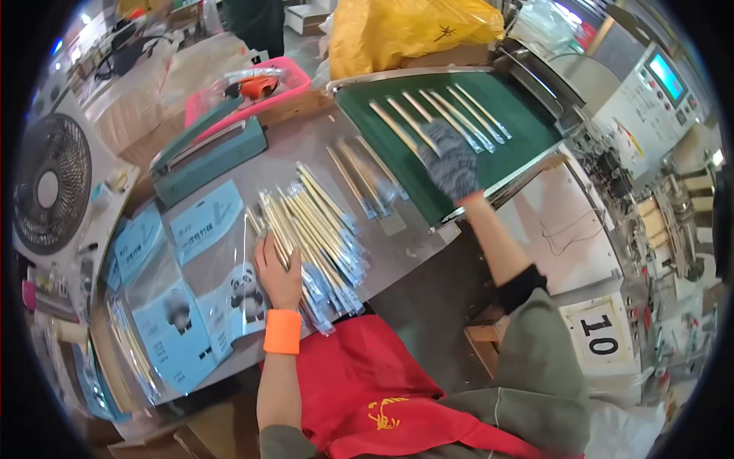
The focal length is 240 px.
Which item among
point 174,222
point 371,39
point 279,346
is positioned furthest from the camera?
point 371,39

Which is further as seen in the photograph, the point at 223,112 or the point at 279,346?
the point at 223,112

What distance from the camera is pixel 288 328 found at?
12.73 inches

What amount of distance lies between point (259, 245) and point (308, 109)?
1.316ft

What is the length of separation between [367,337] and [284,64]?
2.562 ft

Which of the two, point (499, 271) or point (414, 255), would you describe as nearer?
point (499, 271)

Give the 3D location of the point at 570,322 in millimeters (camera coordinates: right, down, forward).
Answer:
(772, 387, 621)

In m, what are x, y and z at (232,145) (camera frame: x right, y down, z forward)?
(-0.315, -0.175, 0.435)

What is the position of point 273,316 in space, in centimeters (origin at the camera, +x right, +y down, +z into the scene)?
(-15.8, 14.6, 32.6)

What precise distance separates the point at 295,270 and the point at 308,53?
1.94 metres

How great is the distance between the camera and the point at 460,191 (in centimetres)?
33.4

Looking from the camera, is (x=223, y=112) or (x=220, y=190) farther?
(x=220, y=190)

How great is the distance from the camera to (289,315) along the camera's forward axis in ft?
1.08

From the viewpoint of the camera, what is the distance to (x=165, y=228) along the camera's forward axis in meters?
0.39

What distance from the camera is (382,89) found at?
1.616ft

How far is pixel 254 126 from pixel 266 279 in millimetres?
339

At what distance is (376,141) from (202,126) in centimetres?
36.6

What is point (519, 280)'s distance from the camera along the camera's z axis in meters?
0.94

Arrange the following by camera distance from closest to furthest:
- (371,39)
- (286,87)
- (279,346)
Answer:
1. (279,346)
2. (371,39)
3. (286,87)

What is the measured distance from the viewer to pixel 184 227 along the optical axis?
0.40 meters

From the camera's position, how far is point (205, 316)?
33.2 centimetres

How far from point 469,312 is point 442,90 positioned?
0.90 meters

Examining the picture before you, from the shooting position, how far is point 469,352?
0.86 meters
